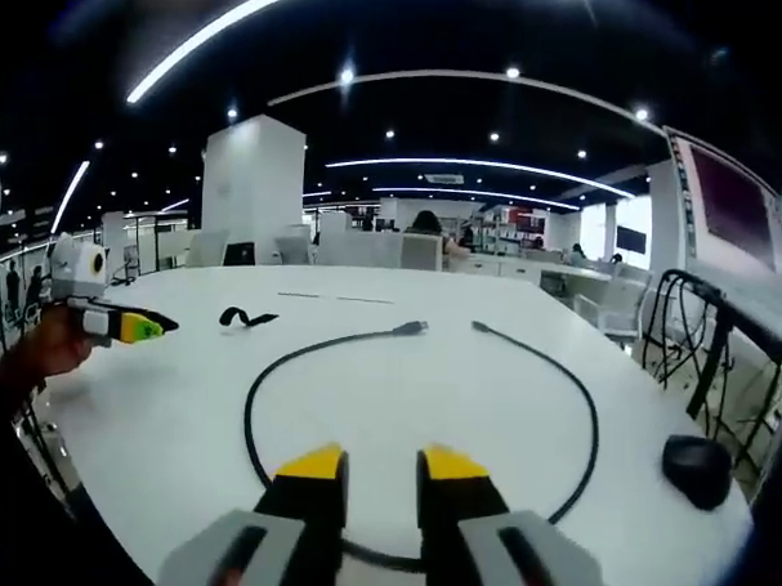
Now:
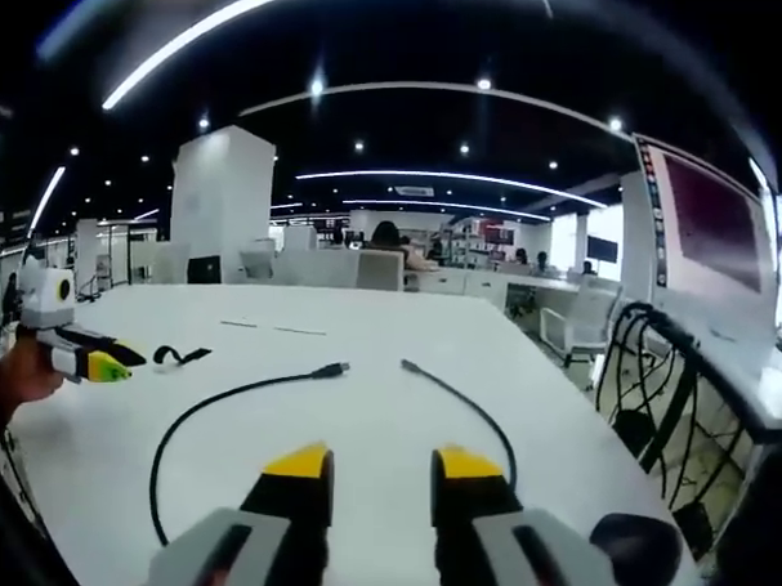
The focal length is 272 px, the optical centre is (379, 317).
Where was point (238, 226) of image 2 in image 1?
[272, 213]
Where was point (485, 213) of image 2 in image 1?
[514, 201]
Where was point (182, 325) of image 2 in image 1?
[235, 297]
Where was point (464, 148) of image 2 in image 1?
[494, 136]
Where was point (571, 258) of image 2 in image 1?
[601, 248]
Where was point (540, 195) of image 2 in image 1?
[569, 184]
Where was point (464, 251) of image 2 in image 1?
[494, 240]
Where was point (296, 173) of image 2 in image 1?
[327, 161]
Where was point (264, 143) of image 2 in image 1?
[295, 132]
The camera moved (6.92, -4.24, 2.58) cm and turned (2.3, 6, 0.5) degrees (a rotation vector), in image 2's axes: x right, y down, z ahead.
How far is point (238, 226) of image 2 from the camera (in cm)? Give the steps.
Same point in image 1: (272, 213)
Lens distortion: too large to triangulate
Depth ≈ 284.7 cm
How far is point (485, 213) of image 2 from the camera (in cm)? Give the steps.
Same point in image 1: (514, 201)
Lens distortion: too large to triangulate
Depth ≈ 485.8 cm
